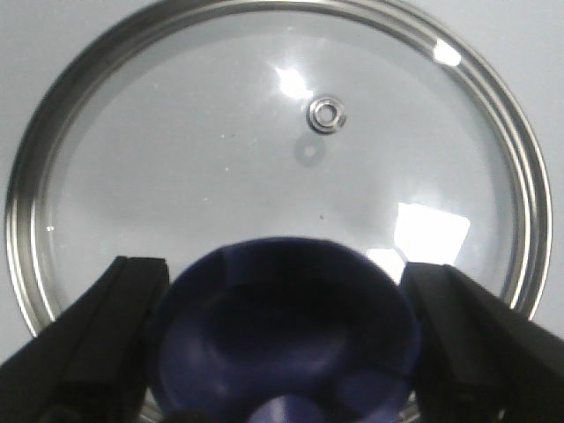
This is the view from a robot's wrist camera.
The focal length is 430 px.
The z-distance from the camera to point (549, 79) is 13.6 centimeters.
Point (245, 150) is at a depth of 14.2 centimeters.
Measured from the camera, point (347, 405) is 9.6 centimeters away.
